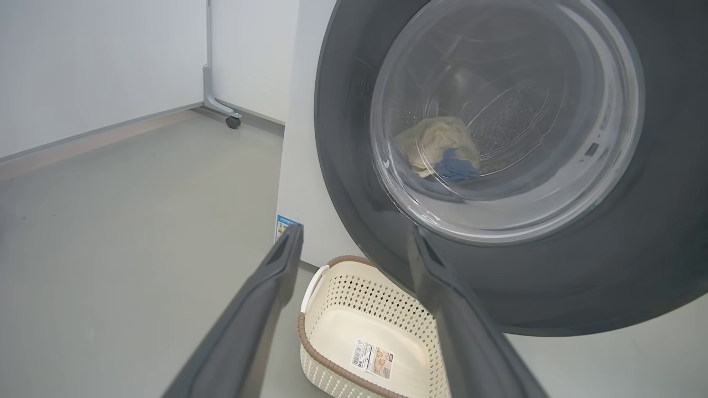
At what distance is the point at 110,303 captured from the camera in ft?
1.619

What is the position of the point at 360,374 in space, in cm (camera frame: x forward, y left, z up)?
(48.7, -1.1, -32.9)

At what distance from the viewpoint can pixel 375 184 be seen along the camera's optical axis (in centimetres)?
46.5

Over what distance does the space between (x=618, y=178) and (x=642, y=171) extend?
0.029 metres

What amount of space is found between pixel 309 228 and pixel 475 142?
1.210 ft

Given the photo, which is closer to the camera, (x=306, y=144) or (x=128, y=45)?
(x=306, y=144)

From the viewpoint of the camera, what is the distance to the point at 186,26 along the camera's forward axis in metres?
0.990

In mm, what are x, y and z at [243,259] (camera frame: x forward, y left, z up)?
(647, 266, -158)

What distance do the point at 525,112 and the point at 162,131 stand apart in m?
1.230

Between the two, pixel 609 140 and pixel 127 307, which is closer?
pixel 609 140

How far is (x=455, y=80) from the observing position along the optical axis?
16.74 inches

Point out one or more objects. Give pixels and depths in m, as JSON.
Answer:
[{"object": "clothes", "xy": [437, 147], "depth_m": 0.496}]

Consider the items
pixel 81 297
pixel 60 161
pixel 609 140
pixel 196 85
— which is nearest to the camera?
pixel 609 140

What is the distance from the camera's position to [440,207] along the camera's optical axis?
0.486 meters

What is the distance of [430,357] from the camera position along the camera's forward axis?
20.84 inches

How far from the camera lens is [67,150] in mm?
790

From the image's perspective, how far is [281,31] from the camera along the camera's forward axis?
1019mm

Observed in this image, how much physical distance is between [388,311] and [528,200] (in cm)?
34.8
